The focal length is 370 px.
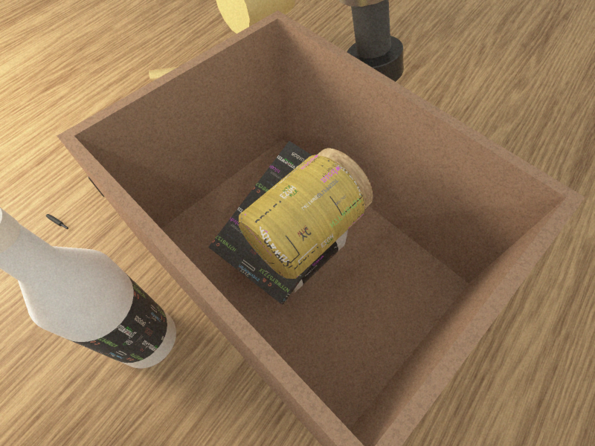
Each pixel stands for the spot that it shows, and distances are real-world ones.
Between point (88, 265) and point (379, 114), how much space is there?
13.44 inches

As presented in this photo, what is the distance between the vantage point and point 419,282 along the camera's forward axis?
524 millimetres

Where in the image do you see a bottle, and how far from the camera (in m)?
(85, 298), 0.301 m

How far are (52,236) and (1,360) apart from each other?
0.176 m

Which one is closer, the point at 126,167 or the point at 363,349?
the point at 126,167

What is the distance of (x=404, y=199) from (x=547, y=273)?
0.778ft

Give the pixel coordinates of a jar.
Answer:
(306, 212)

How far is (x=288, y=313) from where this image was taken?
502 mm

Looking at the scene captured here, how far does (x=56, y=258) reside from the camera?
27.8 centimetres

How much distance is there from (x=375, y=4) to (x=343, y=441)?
0.442 meters

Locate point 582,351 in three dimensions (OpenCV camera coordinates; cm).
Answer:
(36.7, 16.5, 48.3)

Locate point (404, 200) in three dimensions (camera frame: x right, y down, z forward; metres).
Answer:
(0.146, -0.031, 0.511)

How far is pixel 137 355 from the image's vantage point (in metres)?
0.418

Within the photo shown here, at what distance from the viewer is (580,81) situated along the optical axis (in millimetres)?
738

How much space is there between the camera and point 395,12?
849mm

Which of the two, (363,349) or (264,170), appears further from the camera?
(264,170)

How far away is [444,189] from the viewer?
1.452 ft

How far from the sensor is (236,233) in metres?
0.478

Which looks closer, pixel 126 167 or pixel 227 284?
pixel 126 167
